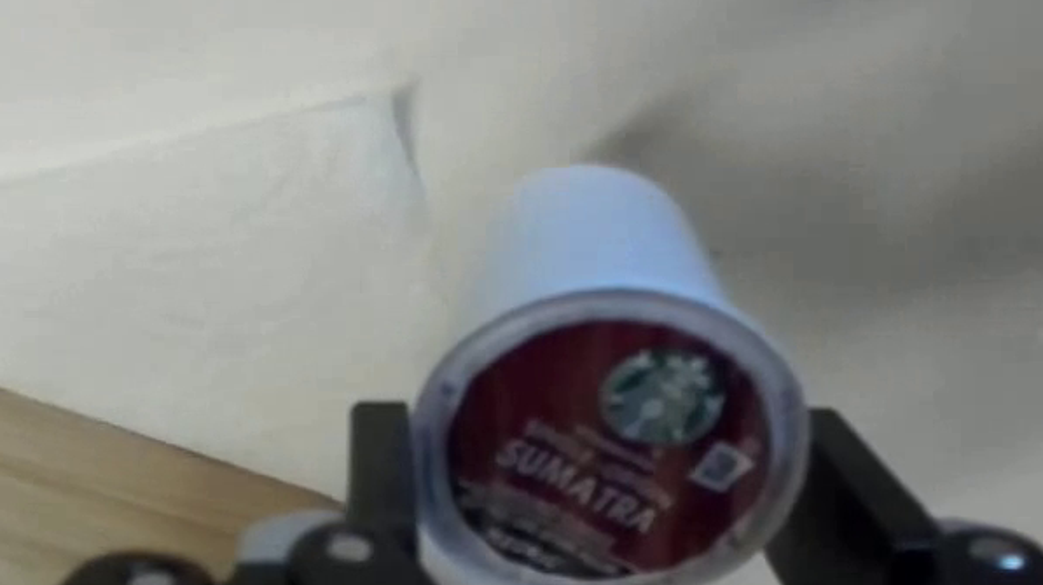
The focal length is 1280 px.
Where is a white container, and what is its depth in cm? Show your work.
Pixel: (614, 421)
Endpoints: (463, 337), (801, 484)
Size in pixels = sqrt((801 - 463)^2 + (484 - 337)^2) = 369 px
Real size ≈ 4.4 cm
Distance from the camera = focal length * real size / size in pixels = 1280 * 4.4 / 369 = 15.3 cm
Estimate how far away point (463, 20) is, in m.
0.214
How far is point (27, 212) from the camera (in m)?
0.235
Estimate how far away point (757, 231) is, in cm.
24.4
